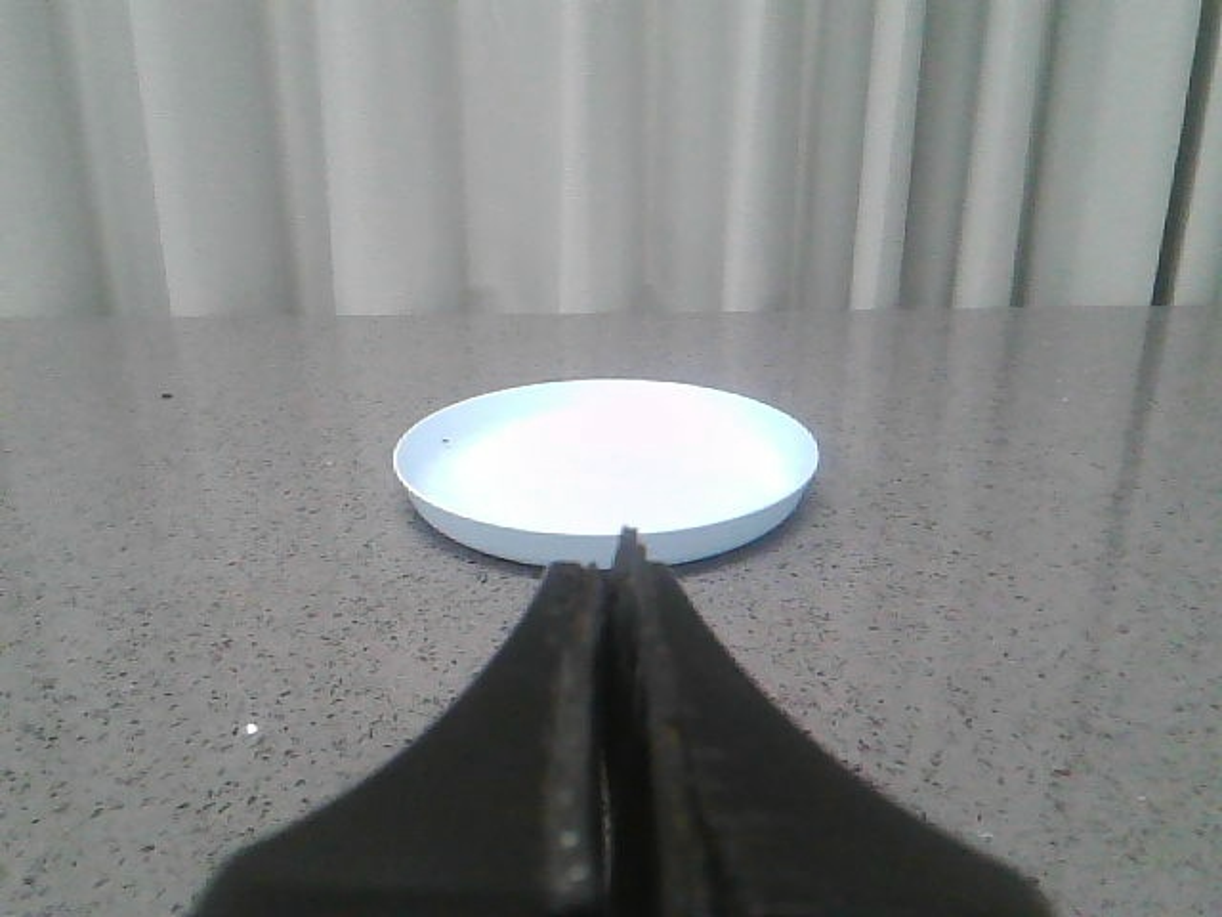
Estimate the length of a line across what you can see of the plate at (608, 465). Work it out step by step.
Physical size ≈ 17.4 cm
Opposite edges: (398, 478), (818, 467)
Size in pixels = √((818 - 398)² + (478 - 467)²) = 420 px
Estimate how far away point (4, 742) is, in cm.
25.6
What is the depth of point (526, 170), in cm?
73.1
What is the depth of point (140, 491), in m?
0.419
